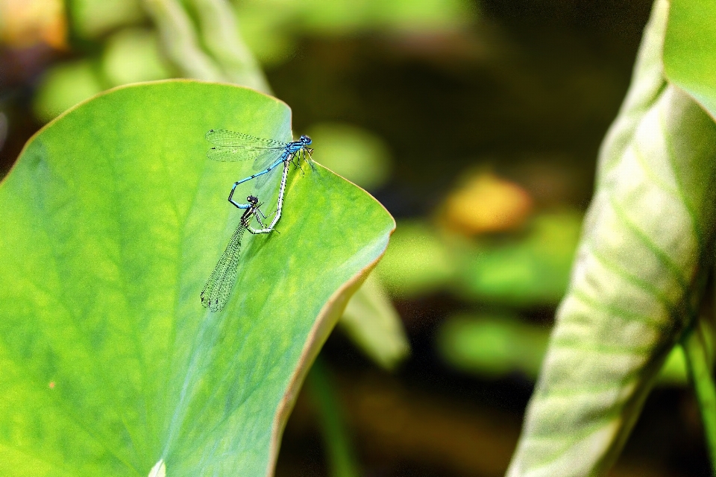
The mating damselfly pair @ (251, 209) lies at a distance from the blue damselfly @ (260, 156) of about 1.3cm.
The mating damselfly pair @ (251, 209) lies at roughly 18.0cm from the camera.
